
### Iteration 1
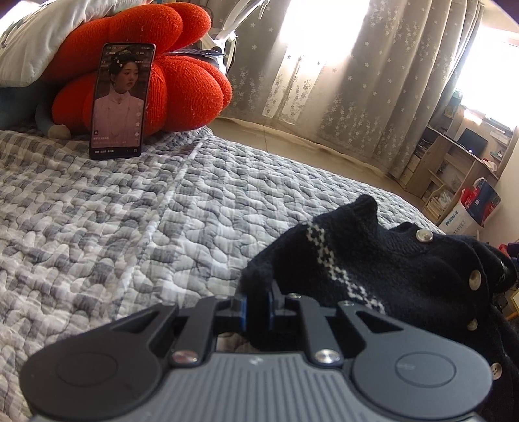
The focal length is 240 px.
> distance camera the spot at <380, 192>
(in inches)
About 17.8 inches
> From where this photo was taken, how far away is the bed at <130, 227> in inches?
About 7.5 inches

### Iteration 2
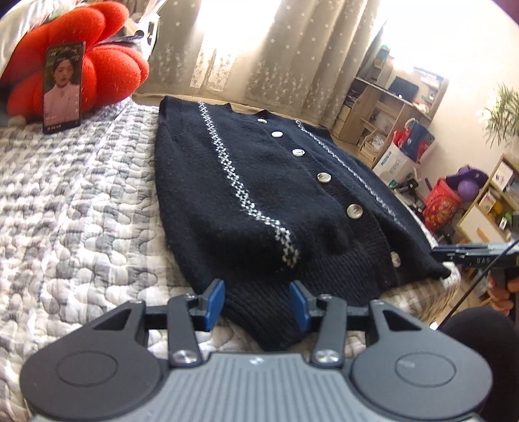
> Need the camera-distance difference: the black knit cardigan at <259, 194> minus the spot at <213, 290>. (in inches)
About 5.8 inches
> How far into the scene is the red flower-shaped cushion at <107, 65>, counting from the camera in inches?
About 12.5 inches
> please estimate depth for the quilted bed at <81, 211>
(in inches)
About 7.2 inches

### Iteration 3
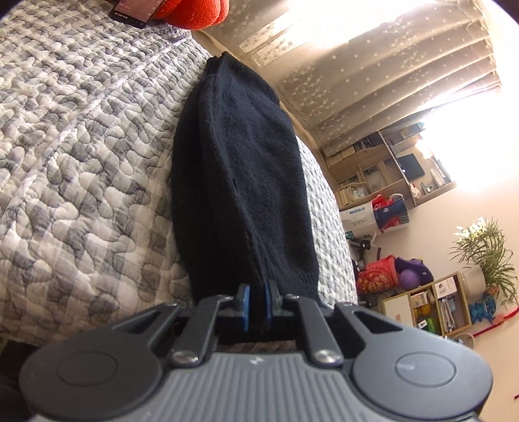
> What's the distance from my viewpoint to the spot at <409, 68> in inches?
About 60.4 inches
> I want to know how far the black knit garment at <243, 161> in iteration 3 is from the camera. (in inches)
About 10.7 inches

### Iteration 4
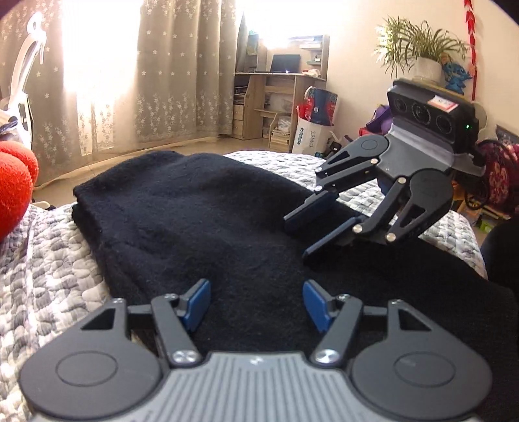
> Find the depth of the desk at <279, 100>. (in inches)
About 84.5 inches
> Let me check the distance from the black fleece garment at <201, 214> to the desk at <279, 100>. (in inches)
About 90.9 inches
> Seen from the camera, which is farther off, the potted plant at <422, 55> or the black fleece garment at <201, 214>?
The potted plant
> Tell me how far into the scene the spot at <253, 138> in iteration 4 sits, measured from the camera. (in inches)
About 95.2 inches
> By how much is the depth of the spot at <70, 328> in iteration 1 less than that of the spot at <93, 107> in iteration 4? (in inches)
49.0 inches
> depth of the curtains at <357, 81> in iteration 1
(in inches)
About 62.3 inches
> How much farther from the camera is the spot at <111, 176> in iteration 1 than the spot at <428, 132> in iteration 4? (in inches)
3.2 inches
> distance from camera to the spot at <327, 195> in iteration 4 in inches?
About 8.4 inches
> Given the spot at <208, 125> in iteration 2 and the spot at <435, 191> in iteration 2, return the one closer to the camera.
The spot at <208, 125> in iteration 2
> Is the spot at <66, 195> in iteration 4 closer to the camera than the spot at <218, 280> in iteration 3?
No
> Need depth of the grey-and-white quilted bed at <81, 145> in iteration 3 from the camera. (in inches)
About 4.9 inches
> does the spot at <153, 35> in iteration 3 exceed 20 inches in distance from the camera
No
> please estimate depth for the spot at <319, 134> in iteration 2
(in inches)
About 21.9 inches
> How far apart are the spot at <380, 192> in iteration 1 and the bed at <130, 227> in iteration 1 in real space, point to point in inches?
About 18.0 inches
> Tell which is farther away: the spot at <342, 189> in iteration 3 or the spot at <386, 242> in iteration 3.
The spot at <342, 189> in iteration 3
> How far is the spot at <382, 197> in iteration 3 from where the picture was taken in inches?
About 72.1 inches
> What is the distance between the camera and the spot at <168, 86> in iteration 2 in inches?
About 65.6 inches
